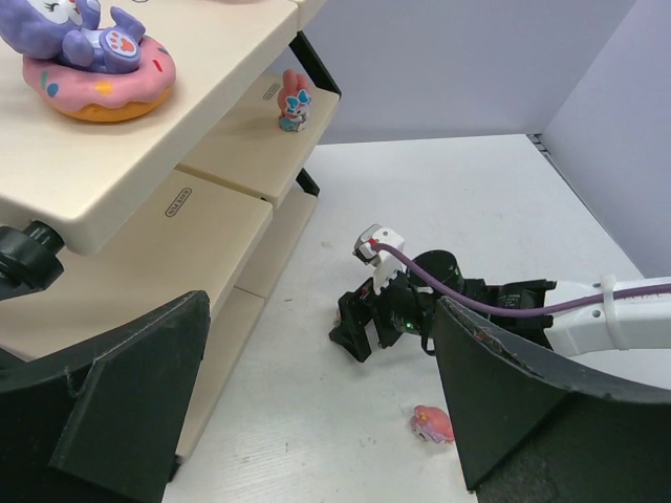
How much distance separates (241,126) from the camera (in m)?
0.513

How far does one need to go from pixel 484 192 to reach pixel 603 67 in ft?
1.283

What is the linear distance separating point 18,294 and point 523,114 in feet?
3.618

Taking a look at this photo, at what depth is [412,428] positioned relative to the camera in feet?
1.830

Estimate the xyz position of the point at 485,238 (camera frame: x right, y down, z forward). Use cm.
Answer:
(29.6, -3.5, 79.8)

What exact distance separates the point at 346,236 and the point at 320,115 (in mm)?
246

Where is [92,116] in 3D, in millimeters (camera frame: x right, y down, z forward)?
(-98, -57, 165)

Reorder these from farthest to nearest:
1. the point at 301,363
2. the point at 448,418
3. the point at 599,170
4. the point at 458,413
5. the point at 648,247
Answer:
the point at 599,170 → the point at 648,247 → the point at 301,363 → the point at 448,418 → the point at 458,413

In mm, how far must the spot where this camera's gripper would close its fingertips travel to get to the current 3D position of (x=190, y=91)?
122

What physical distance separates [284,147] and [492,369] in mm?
445

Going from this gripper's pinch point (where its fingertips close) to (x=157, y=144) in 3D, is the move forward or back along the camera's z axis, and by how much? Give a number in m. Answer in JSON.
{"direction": "forward", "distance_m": 0.022}

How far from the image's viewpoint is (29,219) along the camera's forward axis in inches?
5.83

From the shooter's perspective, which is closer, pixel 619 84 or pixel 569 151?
pixel 619 84

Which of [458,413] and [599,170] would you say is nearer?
[458,413]

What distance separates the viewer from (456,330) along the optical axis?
12.1 centimetres

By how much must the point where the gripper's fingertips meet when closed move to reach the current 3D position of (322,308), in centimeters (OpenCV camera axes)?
(-1.2, 6.4, 49.3)

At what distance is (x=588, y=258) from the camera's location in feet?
2.685

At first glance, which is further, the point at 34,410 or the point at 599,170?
the point at 599,170

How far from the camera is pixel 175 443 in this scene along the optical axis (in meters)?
0.122

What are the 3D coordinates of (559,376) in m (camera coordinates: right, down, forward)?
(0.043, 0.023, 0.077)

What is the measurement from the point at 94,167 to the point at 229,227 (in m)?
0.258

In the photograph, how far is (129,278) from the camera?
1.196 feet

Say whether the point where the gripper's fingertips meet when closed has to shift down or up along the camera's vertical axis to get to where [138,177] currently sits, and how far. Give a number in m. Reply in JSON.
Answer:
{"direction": "up", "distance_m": 0.049}

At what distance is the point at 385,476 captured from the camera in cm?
51.6

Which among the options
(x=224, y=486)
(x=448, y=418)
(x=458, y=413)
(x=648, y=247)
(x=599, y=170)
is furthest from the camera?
(x=599, y=170)

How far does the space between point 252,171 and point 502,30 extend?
64.8cm

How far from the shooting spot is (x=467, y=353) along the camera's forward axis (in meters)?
0.111
